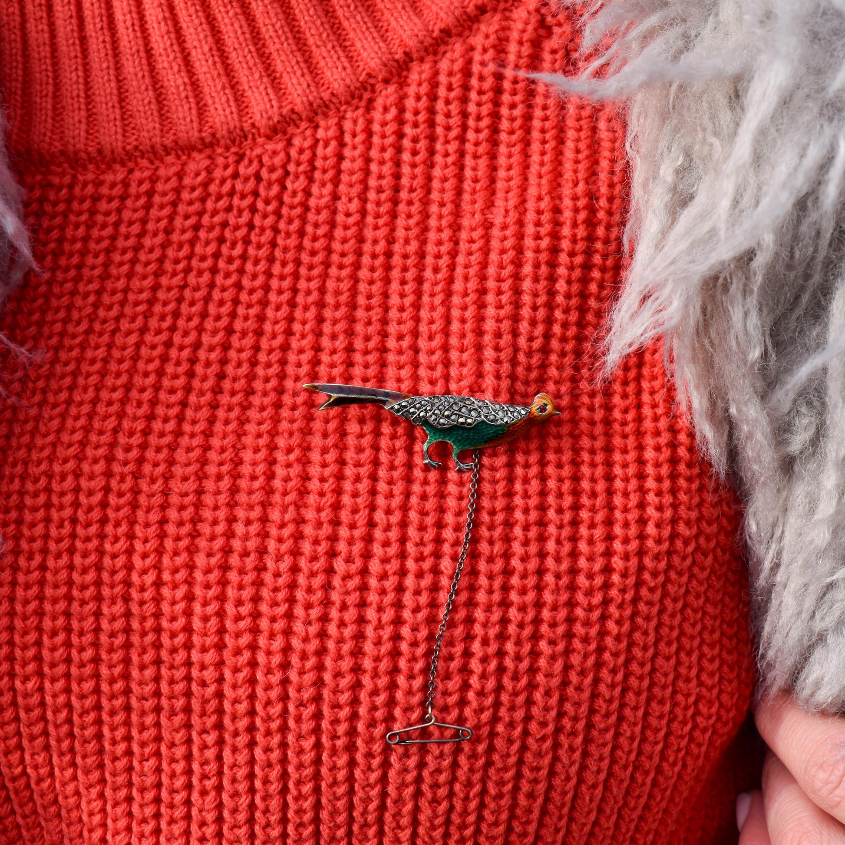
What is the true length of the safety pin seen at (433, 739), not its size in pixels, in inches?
0.7 in, roughly.

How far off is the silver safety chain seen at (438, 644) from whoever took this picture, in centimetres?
Estimated at 25.1 cm.

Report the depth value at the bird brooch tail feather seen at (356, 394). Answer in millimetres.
Roughly 251 mm.

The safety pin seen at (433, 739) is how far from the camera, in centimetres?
Looks like 25.2 cm.

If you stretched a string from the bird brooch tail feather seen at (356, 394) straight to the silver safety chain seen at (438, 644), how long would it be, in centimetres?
Estimated: 5.7 cm.

